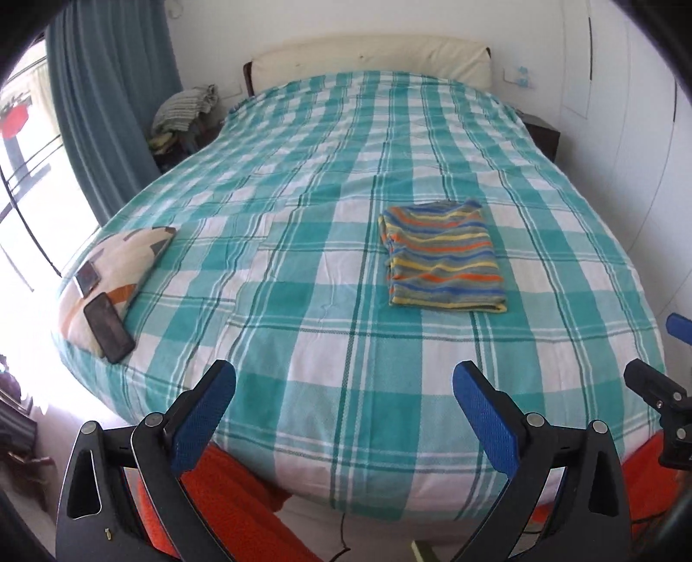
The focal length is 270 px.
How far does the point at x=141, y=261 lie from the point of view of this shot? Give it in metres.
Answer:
The depth is 0.510m.
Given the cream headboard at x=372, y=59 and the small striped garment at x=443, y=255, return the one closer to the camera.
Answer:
The small striped garment is nearer the lens.
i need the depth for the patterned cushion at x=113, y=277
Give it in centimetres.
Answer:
It's 46.4cm away.
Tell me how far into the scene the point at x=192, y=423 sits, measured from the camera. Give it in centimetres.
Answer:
The point at x=192, y=423 sits about 6.9cm away.
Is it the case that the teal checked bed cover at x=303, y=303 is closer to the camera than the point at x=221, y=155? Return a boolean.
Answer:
True
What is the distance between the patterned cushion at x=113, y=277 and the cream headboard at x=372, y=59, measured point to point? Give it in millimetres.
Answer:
It's about 1732mm.
